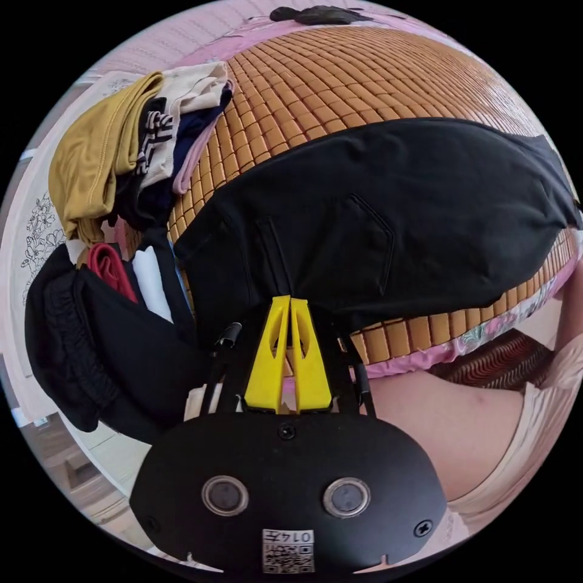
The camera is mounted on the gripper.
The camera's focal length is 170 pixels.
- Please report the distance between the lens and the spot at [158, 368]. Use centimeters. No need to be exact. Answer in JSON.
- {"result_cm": 16}
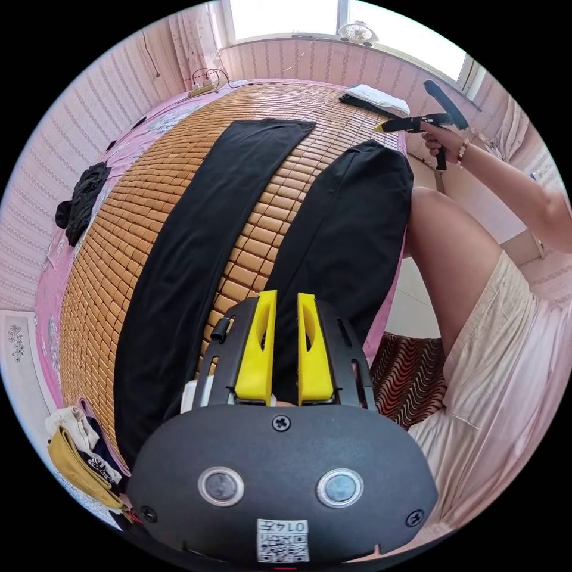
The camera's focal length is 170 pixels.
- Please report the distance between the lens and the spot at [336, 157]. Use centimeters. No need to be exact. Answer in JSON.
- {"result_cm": 29}
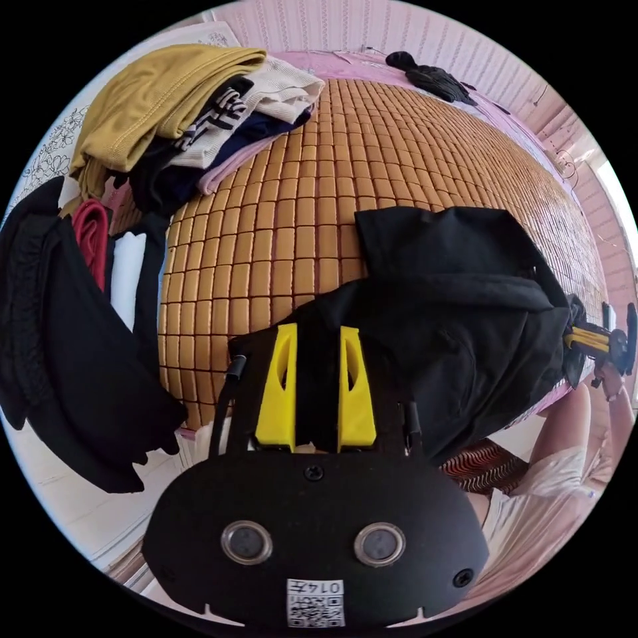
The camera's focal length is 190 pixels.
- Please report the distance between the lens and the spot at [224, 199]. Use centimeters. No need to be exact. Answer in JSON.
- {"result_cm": 20}
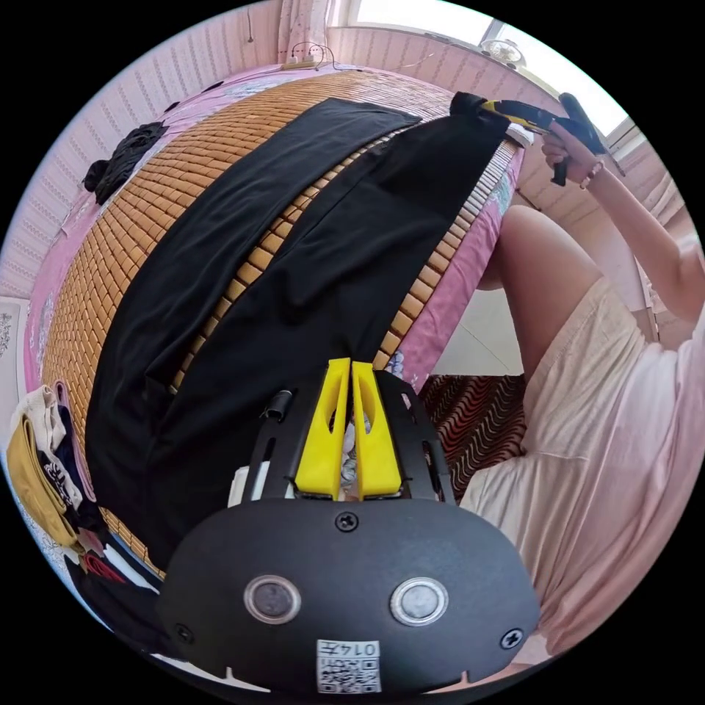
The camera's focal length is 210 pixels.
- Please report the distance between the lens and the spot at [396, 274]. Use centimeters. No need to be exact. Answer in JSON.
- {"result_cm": 22}
